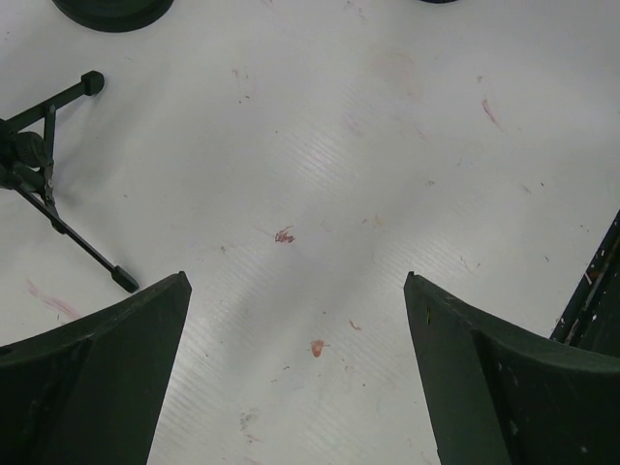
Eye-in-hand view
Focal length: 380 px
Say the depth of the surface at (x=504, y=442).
The depth is 2.9 inches.

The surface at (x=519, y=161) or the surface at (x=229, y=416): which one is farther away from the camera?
I'd go with the surface at (x=519, y=161).

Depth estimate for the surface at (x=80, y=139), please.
I'd estimate 12.0 inches.

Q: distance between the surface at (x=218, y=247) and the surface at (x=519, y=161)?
Best guess: 11.3 inches.

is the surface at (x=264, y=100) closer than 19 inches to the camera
Yes

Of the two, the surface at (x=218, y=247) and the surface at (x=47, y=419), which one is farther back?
The more distant is the surface at (x=218, y=247).

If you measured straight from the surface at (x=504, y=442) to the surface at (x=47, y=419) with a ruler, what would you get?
It comes to 3.5 inches.

